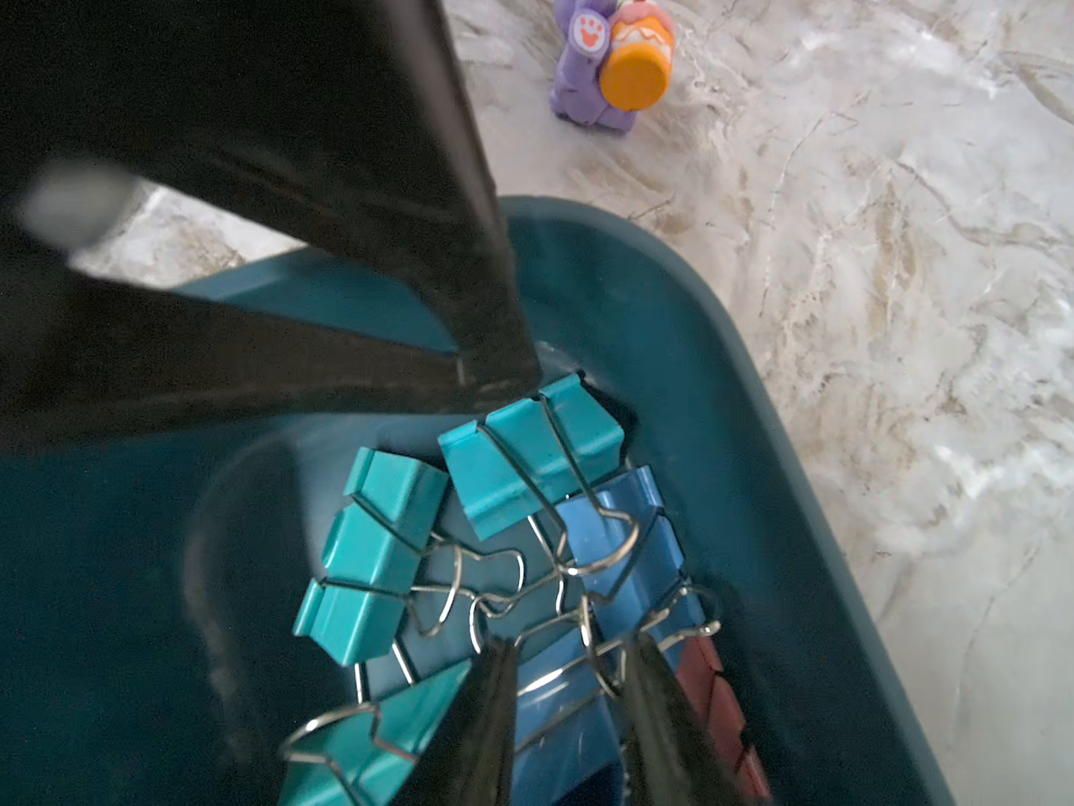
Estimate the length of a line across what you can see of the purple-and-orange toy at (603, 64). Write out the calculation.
Actual size ≈ 3.9 cm
Opposite edges: (558, 63), (670, 67)
Apparent size = √((670 - 558)² + (67 - 63)²) = 112 px
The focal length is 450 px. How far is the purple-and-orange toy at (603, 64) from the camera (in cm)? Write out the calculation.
Distance = focal length × actual size / apparent size = 450 × 3.9 / 112 = 15.7 cm
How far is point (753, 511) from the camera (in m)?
0.115
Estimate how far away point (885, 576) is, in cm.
17.3
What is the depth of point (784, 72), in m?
0.212
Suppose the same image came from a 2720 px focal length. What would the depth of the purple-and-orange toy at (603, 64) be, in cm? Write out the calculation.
Distance = focal length × actual size / apparent size = 2720 × 3.9 / 112 = 94.7 cm
